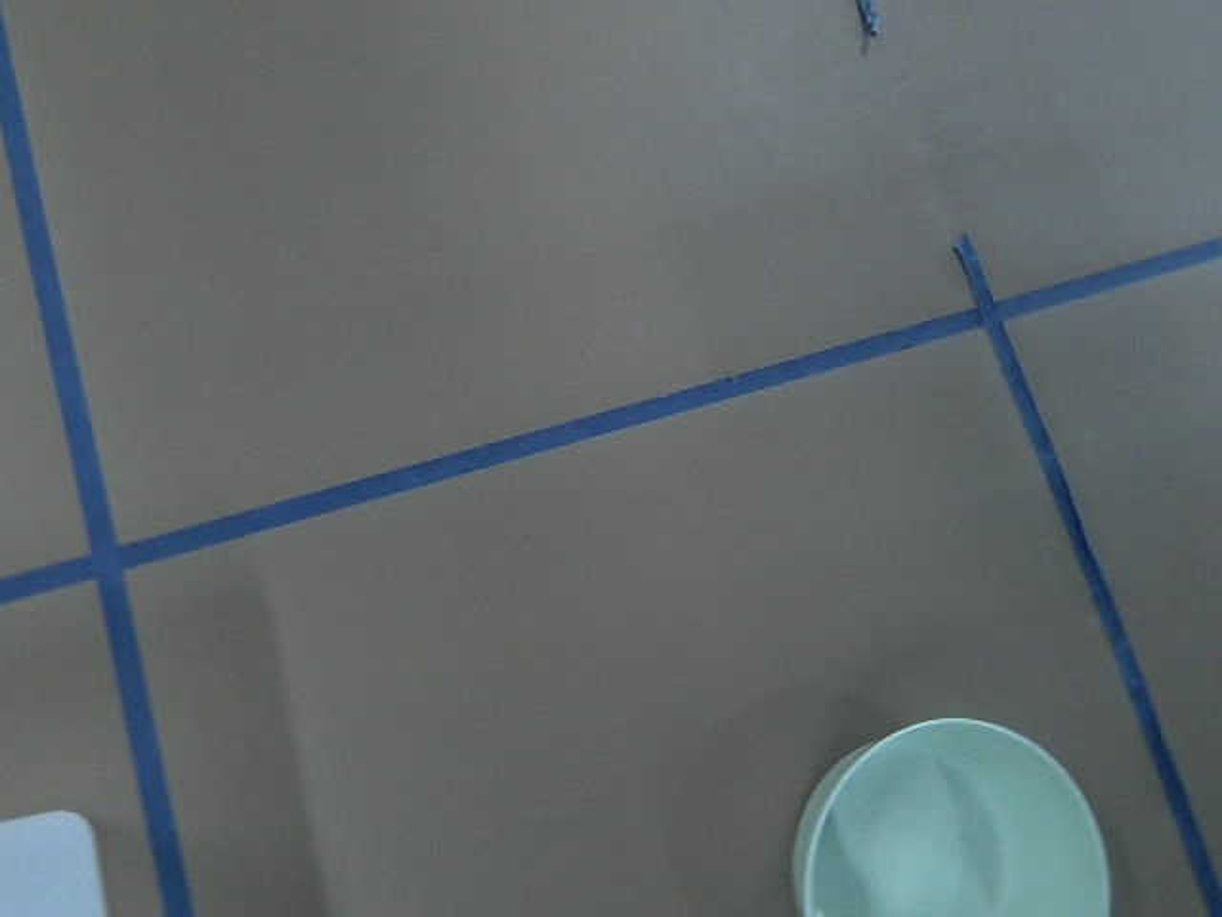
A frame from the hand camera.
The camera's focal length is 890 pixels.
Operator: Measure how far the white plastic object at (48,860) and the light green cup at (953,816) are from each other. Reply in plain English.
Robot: It comes to 35.0 cm.
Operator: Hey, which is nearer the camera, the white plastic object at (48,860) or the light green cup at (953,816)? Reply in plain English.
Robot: The white plastic object is closest.
